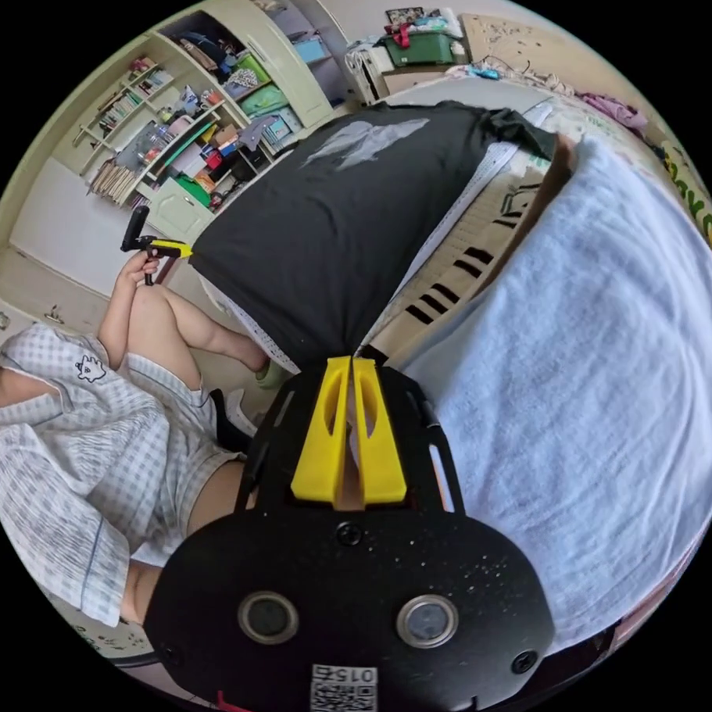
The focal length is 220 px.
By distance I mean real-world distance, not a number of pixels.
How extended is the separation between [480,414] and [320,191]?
0.55 meters

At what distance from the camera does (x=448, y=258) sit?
0.30 meters

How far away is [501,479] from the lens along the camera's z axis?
11.7cm

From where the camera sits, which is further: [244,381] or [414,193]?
[244,381]

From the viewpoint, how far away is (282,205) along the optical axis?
18.77 inches

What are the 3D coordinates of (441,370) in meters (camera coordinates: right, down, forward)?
(0.065, 0.010, 0.160)

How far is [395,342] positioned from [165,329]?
89.7 cm

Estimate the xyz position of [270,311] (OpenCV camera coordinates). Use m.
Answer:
(-0.159, -0.084, 0.387)

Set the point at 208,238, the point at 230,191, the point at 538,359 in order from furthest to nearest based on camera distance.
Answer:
the point at 230,191 > the point at 208,238 > the point at 538,359

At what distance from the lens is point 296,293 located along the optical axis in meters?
0.36

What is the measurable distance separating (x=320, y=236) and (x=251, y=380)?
1.12 meters

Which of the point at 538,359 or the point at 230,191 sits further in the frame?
the point at 230,191

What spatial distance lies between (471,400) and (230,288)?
538 millimetres

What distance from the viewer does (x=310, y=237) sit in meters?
0.39

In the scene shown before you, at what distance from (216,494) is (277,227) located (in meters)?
0.64

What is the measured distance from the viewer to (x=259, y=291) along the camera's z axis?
1.340 feet

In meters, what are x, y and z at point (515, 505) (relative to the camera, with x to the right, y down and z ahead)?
(0.111, 0.101, 0.106)

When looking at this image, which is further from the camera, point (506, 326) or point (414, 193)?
point (414, 193)

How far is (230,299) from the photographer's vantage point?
0.46 metres

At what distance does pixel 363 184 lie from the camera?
0.39m

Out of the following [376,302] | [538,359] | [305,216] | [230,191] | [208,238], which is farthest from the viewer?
[230,191]

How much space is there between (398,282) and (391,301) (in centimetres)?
2.9

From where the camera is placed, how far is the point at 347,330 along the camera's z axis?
305mm
